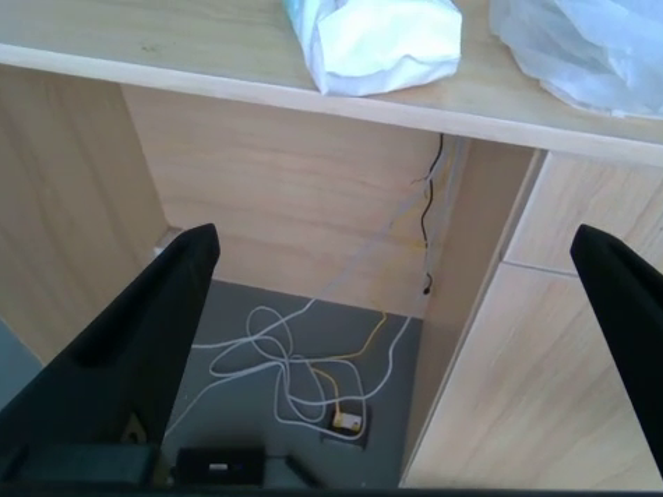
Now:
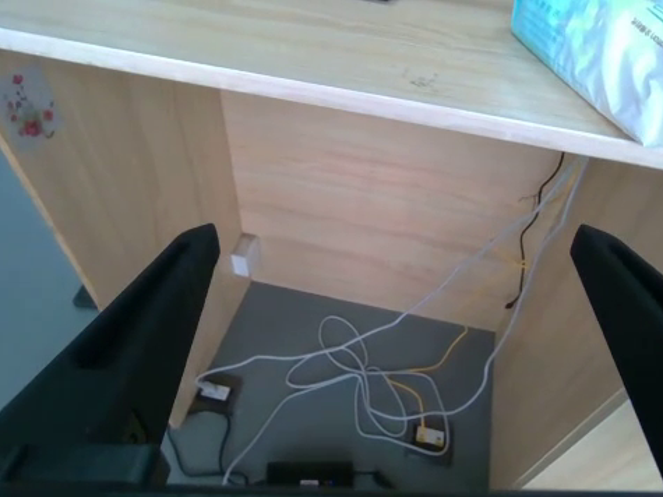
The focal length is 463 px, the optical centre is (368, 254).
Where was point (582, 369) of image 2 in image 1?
[444, 342]
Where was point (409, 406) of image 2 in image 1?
[328, 392]
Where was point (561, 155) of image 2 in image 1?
[441, 137]
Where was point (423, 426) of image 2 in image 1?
[340, 411]
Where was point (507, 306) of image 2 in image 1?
[424, 292]
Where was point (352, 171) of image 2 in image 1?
[255, 160]
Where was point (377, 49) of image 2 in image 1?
[136, 21]
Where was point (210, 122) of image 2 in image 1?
[109, 114]
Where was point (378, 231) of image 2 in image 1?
[292, 219]
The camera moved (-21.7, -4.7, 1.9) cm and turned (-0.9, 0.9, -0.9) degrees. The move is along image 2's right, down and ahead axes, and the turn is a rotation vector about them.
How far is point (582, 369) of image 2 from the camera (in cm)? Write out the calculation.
In image 1: (444, 342)
Lens distortion: small
Corrected for the turn = (444, 342) rotated by (0.9, -0.9, 0.9) degrees = (435, 335)
Parallax in x = 435 - 582 = -147 px
Pixels from centre = 435 - 368 = 67 px
Depth = (focal length × move right - pixels from centre × move ahead) / parallax = (463 × (-21.7) - 67 × 1.9) / (-147) = (-10047.1 - 127.3) / (-147) = -10174.4 / (-147) = 69.2 cm
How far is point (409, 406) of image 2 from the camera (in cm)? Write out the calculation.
In image 1: (328, 392)
Lens distortion: small
Corrected for the turn = (328, 392) rotated by (0.9, -0.9, 0.9) degrees = (319, 384)
Parallax in x = 319 - 409 = -90 px
Pixels from centre = 319 - 368 = -49 px
Depth = (focal length × move right - pixels from centre × move ahead) / parallax = (463 × (-21.7) - (-49) × 1.9) / (-90) = (-10047.1 - (-93.1)) / (-90) = -9954 / (-90) = 110.6 cm
